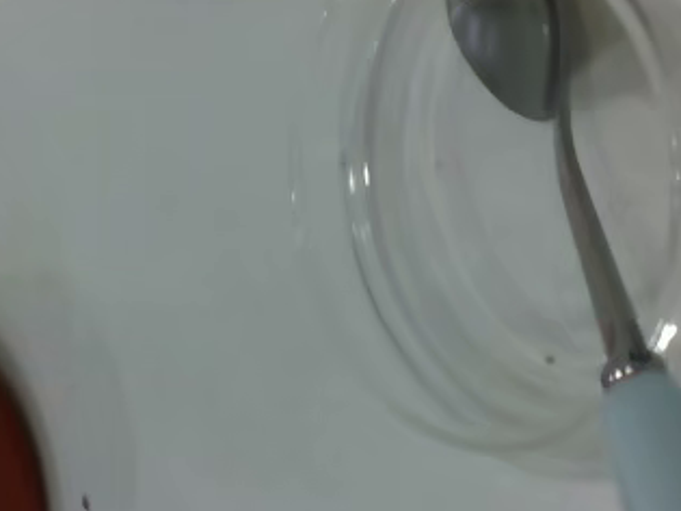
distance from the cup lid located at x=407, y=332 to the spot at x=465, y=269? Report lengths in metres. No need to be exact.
0.02

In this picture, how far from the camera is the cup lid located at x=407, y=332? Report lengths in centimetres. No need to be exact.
23

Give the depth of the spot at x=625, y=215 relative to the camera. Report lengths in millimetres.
193

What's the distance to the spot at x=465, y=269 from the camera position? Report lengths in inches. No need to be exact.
9

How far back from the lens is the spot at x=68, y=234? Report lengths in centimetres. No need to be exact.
32

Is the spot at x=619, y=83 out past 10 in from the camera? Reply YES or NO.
NO

